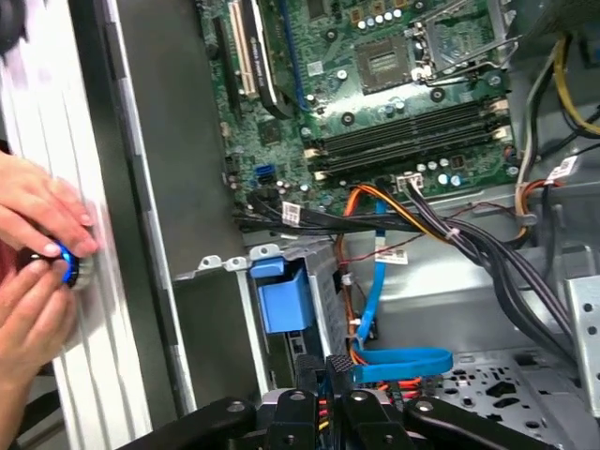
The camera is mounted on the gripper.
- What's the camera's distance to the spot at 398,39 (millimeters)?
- 307 millimeters
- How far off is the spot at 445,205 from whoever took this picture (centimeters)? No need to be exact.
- 31 centimeters
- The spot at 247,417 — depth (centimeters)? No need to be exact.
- 11 centimeters
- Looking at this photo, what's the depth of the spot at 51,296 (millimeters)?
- 385 millimeters
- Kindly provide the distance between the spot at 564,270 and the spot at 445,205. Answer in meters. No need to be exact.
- 0.10 meters
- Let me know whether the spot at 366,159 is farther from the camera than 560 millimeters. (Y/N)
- N
